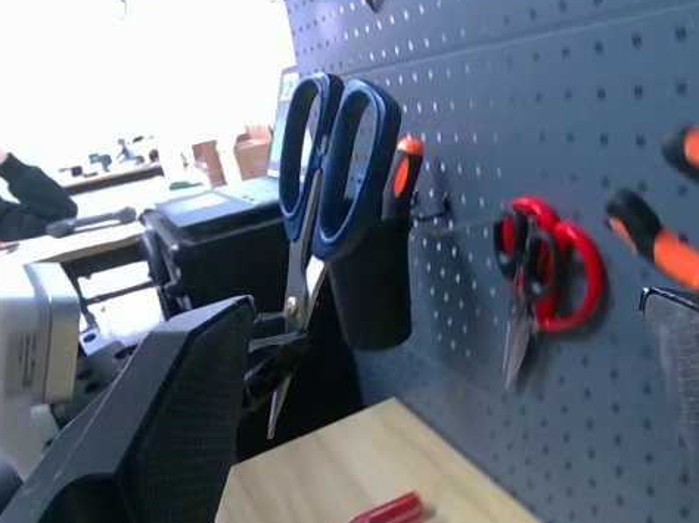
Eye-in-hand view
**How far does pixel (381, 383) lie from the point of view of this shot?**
Roughly 0.755 m from the viewpoint.

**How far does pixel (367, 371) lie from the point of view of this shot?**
Roughly 0.786 m from the viewpoint.

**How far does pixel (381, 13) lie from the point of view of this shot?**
Roughly 0.481 m from the viewpoint.

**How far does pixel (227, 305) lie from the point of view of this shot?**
Roughly 0.098 m from the viewpoint.

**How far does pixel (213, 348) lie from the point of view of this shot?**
Roughly 0.087 m from the viewpoint.

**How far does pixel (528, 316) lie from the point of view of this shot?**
Roughly 0.397 m from the viewpoint.

